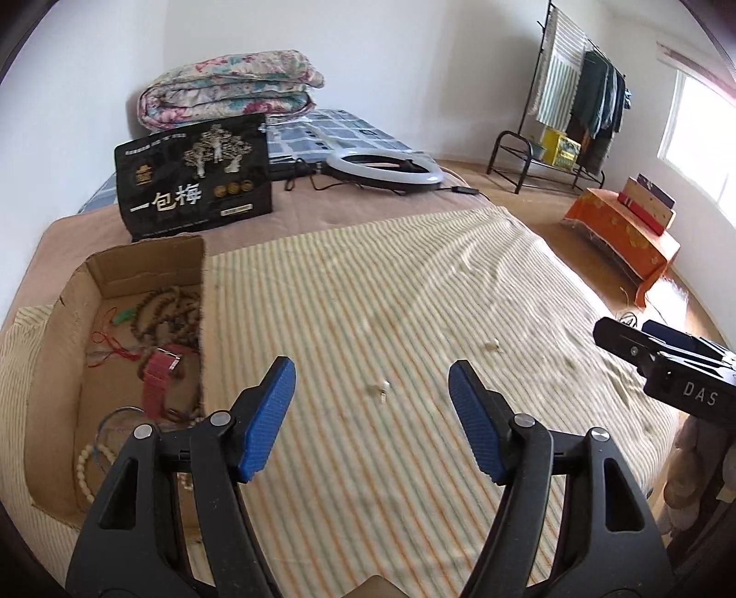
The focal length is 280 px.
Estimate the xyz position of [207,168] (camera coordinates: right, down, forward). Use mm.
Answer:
(-224, -170, 322)

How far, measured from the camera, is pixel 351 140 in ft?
2.759

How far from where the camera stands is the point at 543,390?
234 millimetres

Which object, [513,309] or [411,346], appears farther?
[513,309]

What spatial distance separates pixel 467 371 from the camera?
0.095 m

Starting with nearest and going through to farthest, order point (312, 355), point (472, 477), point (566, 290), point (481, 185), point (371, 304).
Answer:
point (472, 477)
point (312, 355)
point (371, 304)
point (566, 290)
point (481, 185)

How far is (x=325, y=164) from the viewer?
52.8 cm

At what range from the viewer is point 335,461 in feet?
0.566

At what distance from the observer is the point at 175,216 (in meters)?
0.321

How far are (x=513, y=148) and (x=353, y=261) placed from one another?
6.908ft

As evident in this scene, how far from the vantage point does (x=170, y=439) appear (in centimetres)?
6.1

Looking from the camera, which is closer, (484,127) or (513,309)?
(513,309)

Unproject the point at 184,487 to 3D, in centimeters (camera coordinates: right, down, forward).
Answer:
(-12.6, 13.5, 12.7)

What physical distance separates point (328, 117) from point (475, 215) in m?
1.044

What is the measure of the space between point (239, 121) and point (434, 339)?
37.2 cm

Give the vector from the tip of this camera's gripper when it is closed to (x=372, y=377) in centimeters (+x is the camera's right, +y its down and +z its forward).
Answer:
(0.4, 3.7, 9.7)

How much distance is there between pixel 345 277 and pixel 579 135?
2575mm

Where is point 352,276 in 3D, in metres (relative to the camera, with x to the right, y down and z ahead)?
(-0.018, -0.016, 0.314)

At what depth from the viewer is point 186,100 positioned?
703 millimetres

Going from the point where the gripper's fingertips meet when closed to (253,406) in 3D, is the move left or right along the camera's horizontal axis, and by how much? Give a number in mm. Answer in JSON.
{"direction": "left", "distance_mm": 36}

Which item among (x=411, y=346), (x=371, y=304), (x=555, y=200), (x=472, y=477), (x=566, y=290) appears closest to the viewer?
(x=472, y=477)

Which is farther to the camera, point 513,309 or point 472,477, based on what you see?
point 513,309

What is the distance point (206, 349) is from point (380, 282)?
7.83 inches

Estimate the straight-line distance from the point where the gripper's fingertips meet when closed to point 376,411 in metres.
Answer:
0.096

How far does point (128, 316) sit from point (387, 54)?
69.91 inches

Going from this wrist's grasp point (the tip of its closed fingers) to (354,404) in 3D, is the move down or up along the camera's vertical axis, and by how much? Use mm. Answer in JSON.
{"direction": "down", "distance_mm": 54}

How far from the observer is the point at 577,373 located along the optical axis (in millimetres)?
249
